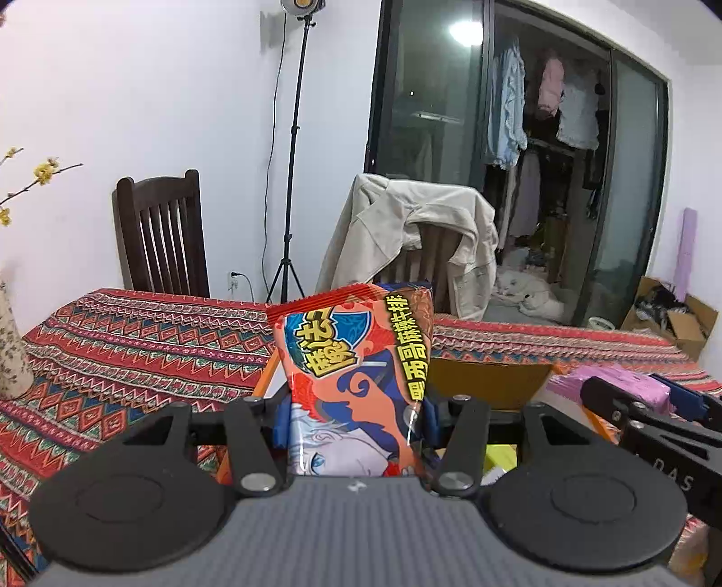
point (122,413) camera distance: 28.9 cm
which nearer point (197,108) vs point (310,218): point (197,108)
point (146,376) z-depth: 35.9 cm
